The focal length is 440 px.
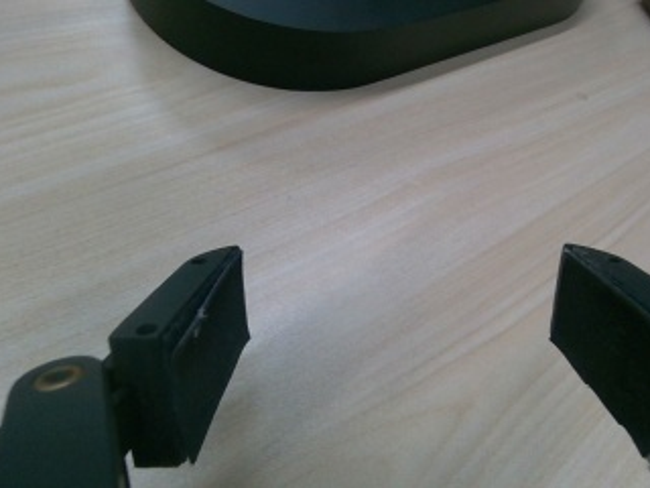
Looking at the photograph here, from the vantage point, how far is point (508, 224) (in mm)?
173

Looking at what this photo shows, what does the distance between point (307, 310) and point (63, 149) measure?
0.326ft

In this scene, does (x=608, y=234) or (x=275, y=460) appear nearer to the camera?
(x=275, y=460)

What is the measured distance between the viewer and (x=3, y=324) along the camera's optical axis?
12.7 cm

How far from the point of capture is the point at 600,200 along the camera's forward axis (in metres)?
0.19

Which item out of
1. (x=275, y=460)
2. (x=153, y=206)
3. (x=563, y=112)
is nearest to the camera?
(x=275, y=460)

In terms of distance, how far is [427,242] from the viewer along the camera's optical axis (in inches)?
6.41

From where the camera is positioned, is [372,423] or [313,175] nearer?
[372,423]

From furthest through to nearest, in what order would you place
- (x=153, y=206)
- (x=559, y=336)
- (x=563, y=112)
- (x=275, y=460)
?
(x=563, y=112) → (x=153, y=206) → (x=275, y=460) → (x=559, y=336)

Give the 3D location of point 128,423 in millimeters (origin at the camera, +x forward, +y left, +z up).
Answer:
(67, 29, -27)

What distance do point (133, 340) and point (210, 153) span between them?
112 mm

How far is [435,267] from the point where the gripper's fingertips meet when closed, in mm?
51

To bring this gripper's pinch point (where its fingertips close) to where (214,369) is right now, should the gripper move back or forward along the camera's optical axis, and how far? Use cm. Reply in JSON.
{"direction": "back", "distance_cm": 3.1}

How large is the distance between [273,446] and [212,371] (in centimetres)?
5.4

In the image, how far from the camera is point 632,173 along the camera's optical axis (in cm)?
20.2

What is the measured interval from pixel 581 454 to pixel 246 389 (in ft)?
0.35

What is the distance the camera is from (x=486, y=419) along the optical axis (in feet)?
0.44

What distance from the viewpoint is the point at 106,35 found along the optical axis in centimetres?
18.3

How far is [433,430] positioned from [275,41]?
0.479 feet

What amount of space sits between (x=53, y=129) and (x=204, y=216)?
0.06m

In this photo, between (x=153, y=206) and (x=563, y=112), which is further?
(x=563, y=112)

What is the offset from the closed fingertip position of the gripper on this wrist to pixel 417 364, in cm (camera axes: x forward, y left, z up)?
(2.8, -1.2, -3.1)

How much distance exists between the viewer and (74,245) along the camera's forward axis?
0.14 meters

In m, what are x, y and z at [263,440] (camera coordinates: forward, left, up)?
(0.123, 0.017, -0.054)

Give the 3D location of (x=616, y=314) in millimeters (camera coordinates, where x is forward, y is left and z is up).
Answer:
(74, -52, -12)

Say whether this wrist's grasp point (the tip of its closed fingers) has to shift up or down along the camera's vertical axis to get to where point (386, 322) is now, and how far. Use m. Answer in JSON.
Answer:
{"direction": "down", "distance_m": 0.018}

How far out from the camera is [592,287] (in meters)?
0.08
